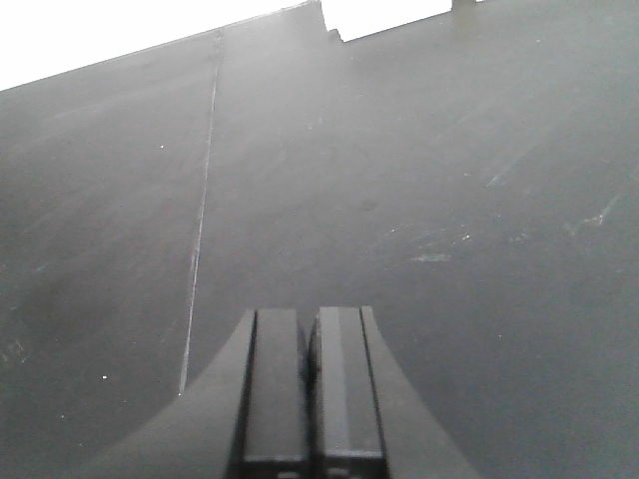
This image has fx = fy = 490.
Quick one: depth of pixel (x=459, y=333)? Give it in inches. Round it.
10 inches

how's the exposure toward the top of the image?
the area past the dark surface is blown out to plain white.

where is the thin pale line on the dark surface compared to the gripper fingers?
it runs along the surface to the left of the gripper fingers.

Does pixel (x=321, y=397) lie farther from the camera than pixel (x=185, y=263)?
No

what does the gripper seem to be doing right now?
holding nothing, no clear task

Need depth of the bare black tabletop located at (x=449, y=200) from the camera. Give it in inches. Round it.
13 inches

